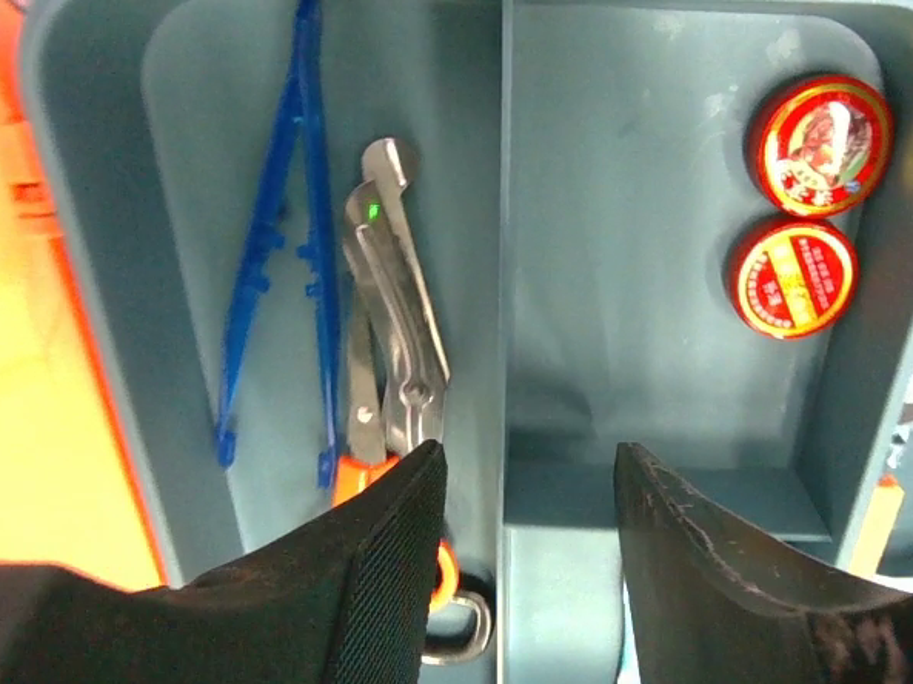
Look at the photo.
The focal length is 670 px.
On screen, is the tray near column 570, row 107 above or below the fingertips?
The tray near column 570, row 107 appears above the fingertips in the frame.

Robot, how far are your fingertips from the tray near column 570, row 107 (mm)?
74 mm in a straight line.

